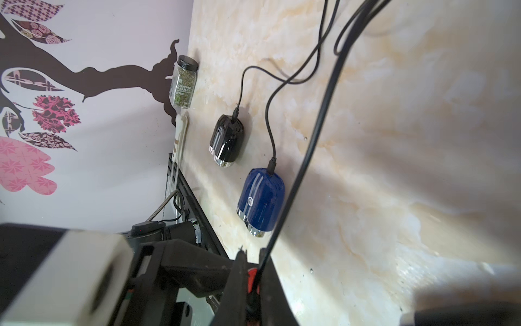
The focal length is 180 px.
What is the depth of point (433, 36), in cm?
11.5
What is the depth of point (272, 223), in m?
0.207
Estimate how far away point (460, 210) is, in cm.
10.7
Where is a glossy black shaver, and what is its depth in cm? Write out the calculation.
Pixel: (226, 144)
Edge pixels: (218, 164), (235, 115)
Apparent span = √((235 - 218)² + (164 - 115)²) = 52 px
Real span ≈ 7.3 cm
Distance = focal length · real span / apparent span = 180 · 7.3 / 52 = 25.3 cm
